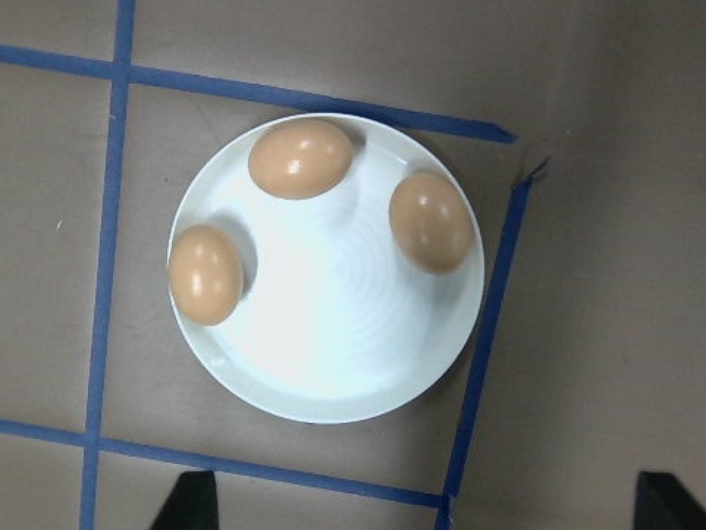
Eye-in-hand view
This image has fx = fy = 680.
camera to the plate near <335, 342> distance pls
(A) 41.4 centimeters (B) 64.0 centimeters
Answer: (A) 41.4 centimeters
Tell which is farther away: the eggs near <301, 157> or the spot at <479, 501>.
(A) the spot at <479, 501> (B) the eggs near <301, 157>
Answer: (A) the spot at <479, 501>
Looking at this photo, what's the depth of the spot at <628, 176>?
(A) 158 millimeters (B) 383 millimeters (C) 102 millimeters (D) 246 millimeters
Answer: (B) 383 millimeters
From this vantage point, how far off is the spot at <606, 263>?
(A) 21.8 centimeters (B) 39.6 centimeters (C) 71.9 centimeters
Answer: (B) 39.6 centimeters
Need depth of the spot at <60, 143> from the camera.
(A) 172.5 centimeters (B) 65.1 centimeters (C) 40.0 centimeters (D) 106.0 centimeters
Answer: (C) 40.0 centimeters
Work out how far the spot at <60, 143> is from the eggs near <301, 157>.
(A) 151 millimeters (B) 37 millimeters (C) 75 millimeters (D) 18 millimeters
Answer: (A) 151 millimeters
